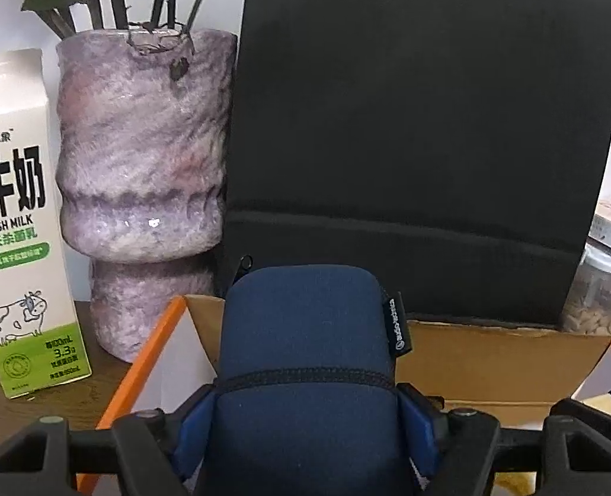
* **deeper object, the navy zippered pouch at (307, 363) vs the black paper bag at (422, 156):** the black paper bag
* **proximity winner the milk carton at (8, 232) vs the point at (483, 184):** the milk carton at (8, 232)
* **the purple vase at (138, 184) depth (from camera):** 25 centimetres
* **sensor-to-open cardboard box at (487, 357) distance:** 28 centimetres
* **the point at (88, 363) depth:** 29 centimetres
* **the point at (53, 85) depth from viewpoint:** 28 centimetres
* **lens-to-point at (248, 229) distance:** 28 centimetres
